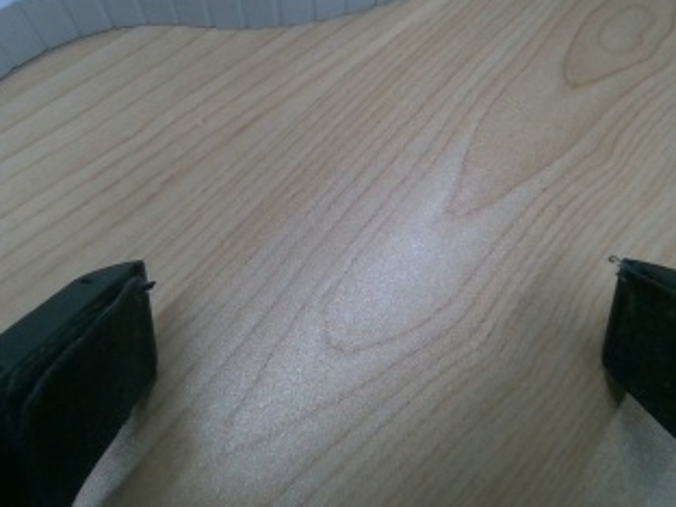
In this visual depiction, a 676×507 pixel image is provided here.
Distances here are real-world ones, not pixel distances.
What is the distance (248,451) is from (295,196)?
5.7cm

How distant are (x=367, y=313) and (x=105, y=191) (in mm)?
70

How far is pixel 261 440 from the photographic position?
89mm

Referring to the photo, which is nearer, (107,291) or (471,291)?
(107,291)

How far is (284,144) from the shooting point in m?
0.12

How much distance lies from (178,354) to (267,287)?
23 millimetres

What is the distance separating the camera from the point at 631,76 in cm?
13.3

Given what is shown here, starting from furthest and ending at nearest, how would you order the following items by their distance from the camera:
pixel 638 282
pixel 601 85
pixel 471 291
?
pixel 601 85, pixel 471 291, pixel 638 282

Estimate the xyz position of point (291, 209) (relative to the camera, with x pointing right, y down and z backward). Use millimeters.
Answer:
(-11, -11, -112)

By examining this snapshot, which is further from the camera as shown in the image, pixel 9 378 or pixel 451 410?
pixel 451 410

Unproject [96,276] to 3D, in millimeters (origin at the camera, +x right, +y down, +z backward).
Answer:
(-40, 4, -76)

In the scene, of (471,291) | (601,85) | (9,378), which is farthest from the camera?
(601,85)

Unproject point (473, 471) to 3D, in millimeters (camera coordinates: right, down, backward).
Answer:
(25, 40, -88)

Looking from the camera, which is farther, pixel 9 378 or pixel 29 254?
pixel 29 254

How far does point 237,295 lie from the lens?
0.10 metres

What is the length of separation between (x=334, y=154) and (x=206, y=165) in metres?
0.03

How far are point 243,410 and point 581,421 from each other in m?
0.07

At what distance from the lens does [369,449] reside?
0.09 meters

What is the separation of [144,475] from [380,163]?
0.09 metres

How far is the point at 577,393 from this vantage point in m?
0.09

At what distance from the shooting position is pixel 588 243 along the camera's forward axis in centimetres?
10.9

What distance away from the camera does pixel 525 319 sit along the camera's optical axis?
0.330ft

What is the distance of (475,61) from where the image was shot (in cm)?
13.4
